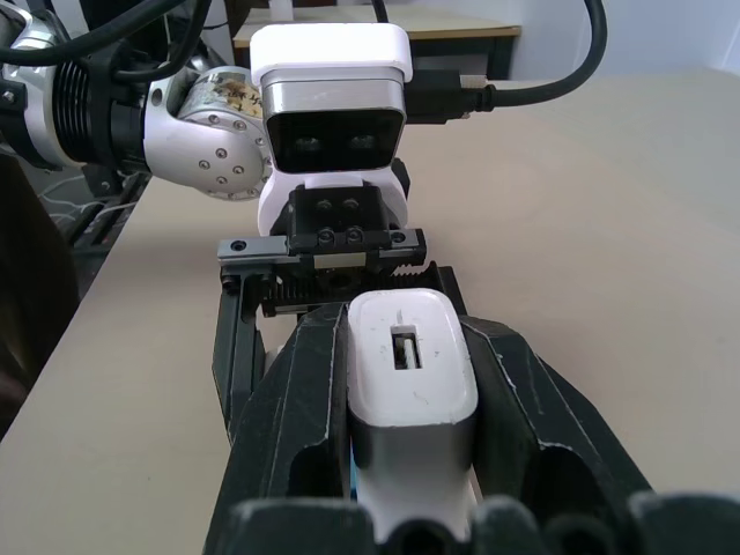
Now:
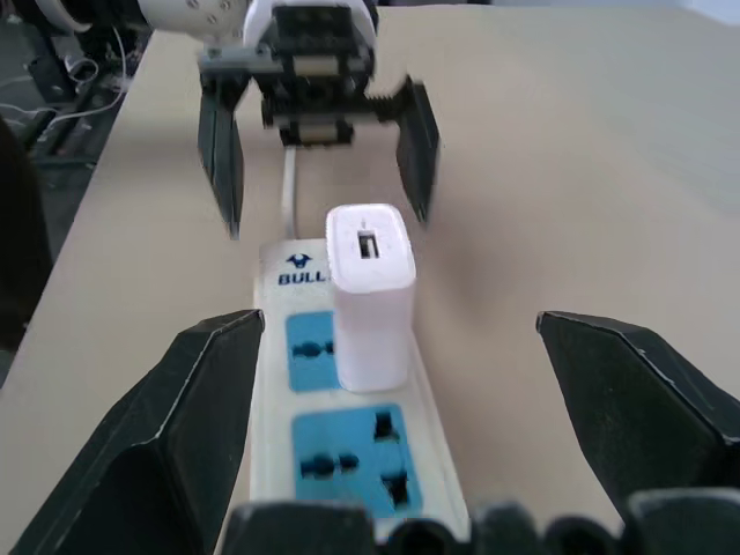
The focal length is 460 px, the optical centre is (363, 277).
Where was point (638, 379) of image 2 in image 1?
on the gripper
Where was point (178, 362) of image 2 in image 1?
on the gripper
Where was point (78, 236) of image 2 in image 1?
[69, 359]
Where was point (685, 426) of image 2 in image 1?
on the gripper
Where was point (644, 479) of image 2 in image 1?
on the gripper
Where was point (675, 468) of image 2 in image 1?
on the gripper
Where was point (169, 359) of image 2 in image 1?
on the gripper
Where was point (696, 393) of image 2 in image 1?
on the gripper
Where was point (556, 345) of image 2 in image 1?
on the gripper
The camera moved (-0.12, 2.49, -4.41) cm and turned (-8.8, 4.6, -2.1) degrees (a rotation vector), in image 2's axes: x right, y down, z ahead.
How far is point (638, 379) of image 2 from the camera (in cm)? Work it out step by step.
Same point in image 1: it moves with the camera, so can't triangulate
Estimated depth: about 7.0 cm
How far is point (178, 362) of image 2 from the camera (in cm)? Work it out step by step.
Same point in image 1: it moves with the camera, so can't triangulate
Estimated depth: about 7.0 cm
